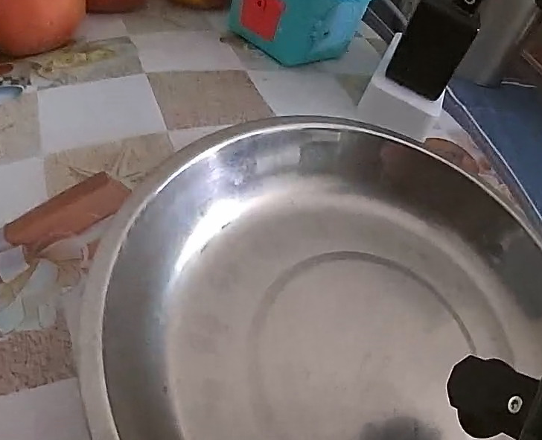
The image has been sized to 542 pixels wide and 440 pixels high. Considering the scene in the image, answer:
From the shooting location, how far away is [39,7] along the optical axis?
24.7 centimetres

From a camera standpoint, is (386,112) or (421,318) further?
(386,112)

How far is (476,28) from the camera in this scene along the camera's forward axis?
0.773 feet

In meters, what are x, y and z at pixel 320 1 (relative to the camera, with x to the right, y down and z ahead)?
(0.033, -0.147, 0.277)

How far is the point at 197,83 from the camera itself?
0.914 ft

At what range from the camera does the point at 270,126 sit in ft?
0.698

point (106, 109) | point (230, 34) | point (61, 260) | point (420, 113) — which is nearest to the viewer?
point (61, 260)

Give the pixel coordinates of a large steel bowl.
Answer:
[377,226]

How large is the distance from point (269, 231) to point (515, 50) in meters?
0.360

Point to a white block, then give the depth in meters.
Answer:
[400, 106], 0.281 meters

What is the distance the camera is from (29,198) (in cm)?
19.8

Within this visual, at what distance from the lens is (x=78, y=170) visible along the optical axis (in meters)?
0.214

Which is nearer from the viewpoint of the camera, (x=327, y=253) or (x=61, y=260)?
(x=61, y=260)

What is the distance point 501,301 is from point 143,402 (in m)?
0.188

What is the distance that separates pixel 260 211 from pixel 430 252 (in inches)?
3.62

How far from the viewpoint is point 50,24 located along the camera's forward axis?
258 mm

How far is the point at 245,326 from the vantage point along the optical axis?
0.594ft

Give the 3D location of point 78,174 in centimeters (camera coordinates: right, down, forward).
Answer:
(-9.3, -2.7, 21.3)

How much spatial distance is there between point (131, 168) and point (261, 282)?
88mm
